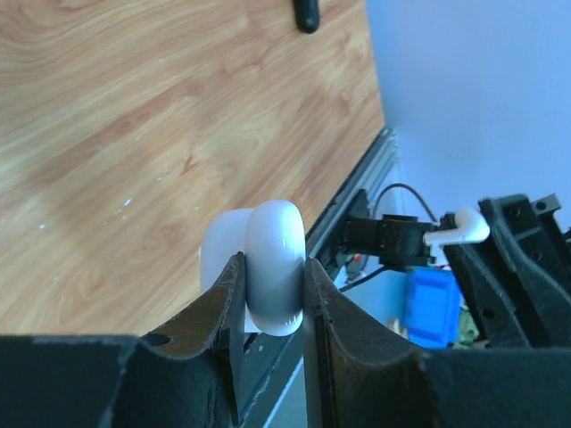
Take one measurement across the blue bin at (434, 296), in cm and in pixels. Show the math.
Actual size ≈ 14.1 cm
Edges: (405, 306), (460, 310)
Size in the image = sqrt((460 - 405)^2 + (310 - 306)^2) = 55 px
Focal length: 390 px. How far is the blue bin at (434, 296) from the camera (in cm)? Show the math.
Distance from the camera = focal length * actual size / size in the image = 390 * 14.1 / 55 = 100.0 cm
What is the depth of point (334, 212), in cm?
63.8
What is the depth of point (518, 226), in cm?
23.8
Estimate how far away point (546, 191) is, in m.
0.769
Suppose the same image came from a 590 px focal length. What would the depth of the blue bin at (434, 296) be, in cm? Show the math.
Distance from the camera = focal length * actual size / size in the image = 590 * 14.1 / 55 = 151.3 cm
